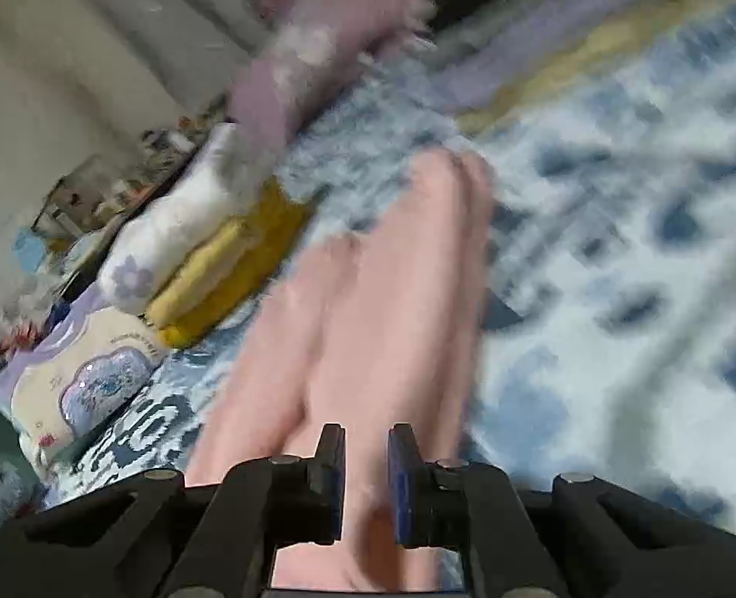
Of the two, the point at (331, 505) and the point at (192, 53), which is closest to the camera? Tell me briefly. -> Looks like the point at (331, 505).
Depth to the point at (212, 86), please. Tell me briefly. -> Approximately 195 centimeters.
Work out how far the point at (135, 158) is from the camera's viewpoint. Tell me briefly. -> 238 centimeters.
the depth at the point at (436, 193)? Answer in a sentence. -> It's about 35 centimeters away.
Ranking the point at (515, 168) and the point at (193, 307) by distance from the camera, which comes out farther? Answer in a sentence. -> It's the point at (193, 307).
